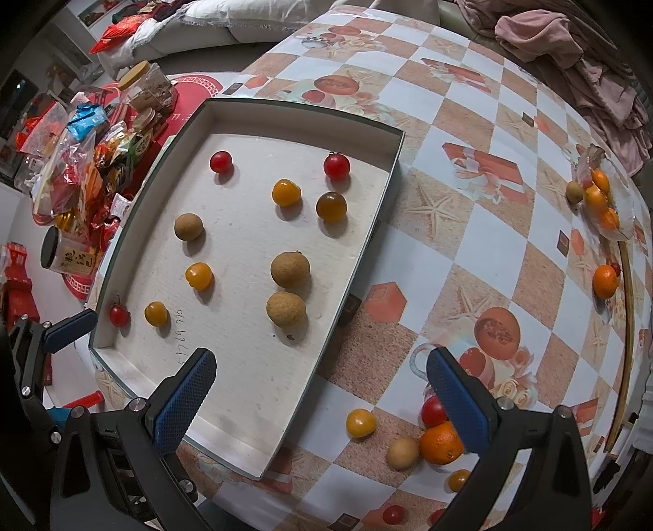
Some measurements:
### Where along the depth axis is the spot at 386,81, counting from the camera?
Options: 21.7 cm | 78.4 cm | 41.2 cm
21.7 cm

### As seen in the photo, which lies farther from the camera: the yellow tomato at pixel 360,423 or the shallow white tray at pixel 286,392?
Options: the yellow tomato | the shallow white tray
the shallow white tray

### If you stretched a string from the red tomato at pixel 433,413 straight to the longan at pixel 403,452, how long would it be?
Options: 3.6 cm | 1.8 cm
3.6 cm

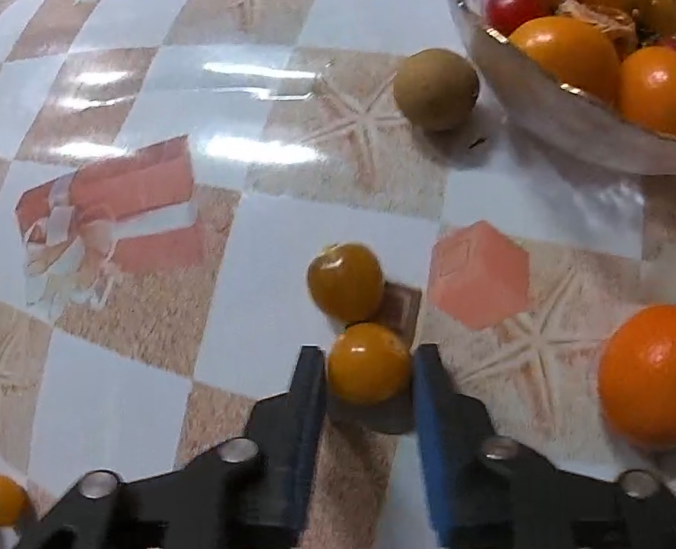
### Where along the depth axis is the darker tomato at pixel 346,281, counting from the camera?
Options: 7.2 cm | 20.3 cm | 12.1 cm
12.1 cm

### As seen in the photo, which lies farther from the camera: the brown fruit at pixel 436,88 or the spot at 52,242?
Options: the brown fruit at pixel 436,88 | the spot at 52,242
the spot at 52,242

### If you stretched a string from the spot at 449,515 straight to the brown fruit at pixel 436,88, how long would it be?
Options: 5.7 cm | 2.9 cm | 11.1 cm
11.1 cm

